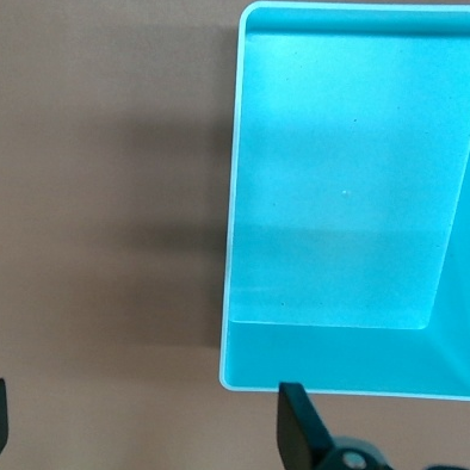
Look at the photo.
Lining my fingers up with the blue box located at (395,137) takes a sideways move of 220 millimetres to the right.
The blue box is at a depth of 434 millimetres.
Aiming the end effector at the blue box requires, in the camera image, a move up.
